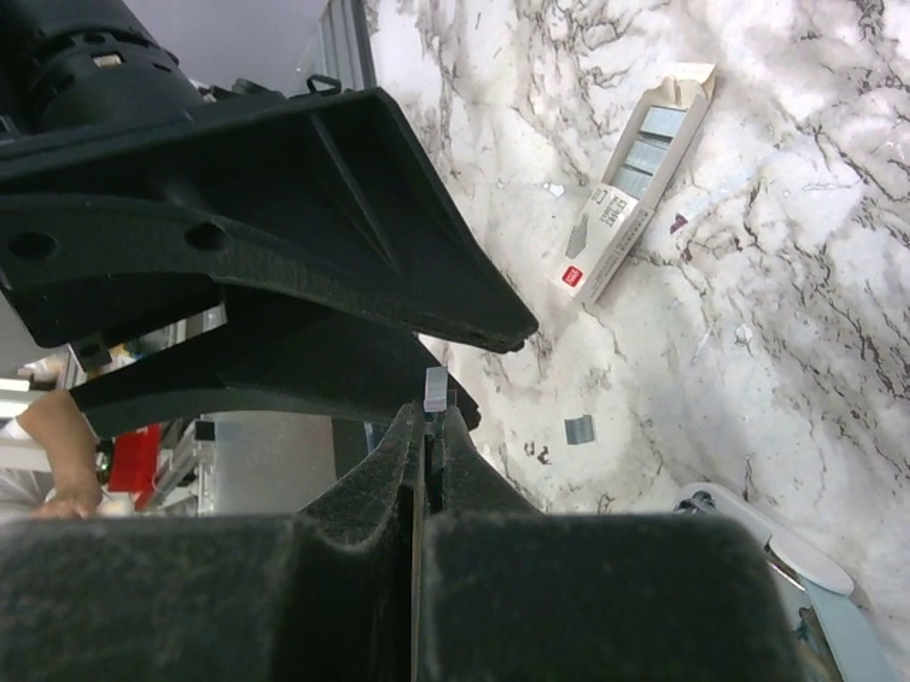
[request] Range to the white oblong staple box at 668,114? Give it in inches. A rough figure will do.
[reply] 10 in.
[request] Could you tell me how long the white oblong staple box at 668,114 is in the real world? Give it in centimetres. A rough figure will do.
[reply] 12 cm.
